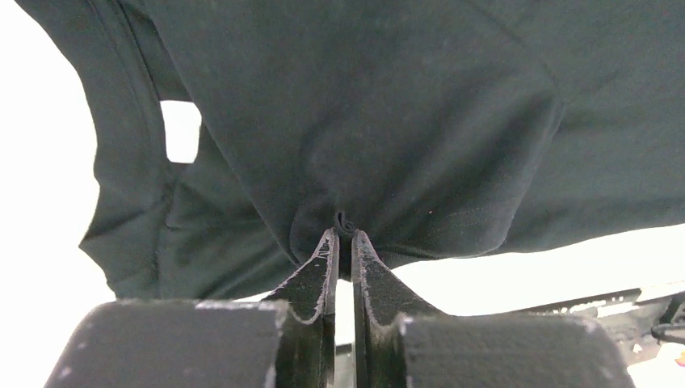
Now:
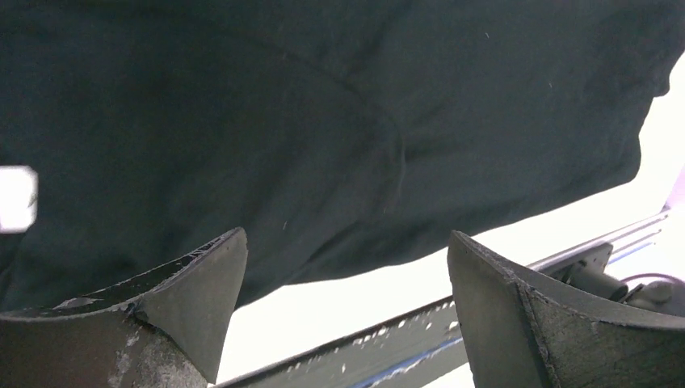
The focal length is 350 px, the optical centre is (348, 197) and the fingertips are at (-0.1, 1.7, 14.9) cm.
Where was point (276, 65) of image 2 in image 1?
[441, 4]
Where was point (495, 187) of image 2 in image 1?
[653, 179]
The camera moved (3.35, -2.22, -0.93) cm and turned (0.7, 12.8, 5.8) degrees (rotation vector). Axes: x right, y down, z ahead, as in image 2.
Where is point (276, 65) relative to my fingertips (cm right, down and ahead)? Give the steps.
Same point in image 1: (441, 4)
Lens distortion: small
Corrected for the turn = (441, 4) rotated by (-0.7, -12.8, -5.8) degrees = (342, 10)
Parallax in x = 342 - 276 = 66 px
Pixels from centre = 342 - 348 = -6 px
Depth = (focal length · move right - pixels from centre · move ahead) / parallax = (350 · 3.35 - (-6) · (-0.93)) / 66 = (1172.5 - 5.58) / 66 = 1166.92 / 66 = 17.7 cm
Right of the camera = (x - centre x) · depth / focal length = (276 - 348) · 17.7 / 350 = -3.6 cm
Down from the camera = (y - centre y) · depth / focal length = (65 - 197) · 17.7 / 350 = -6.7 cm
From the fingertips = (right, down, depth) - fingertips = (-3.6, -6.7, 17.7) - (-0.1, 1.7, 14.9) = (-3.5, -8.4, 2.8) cm
If I closed now, would that point be between the fingertips? no
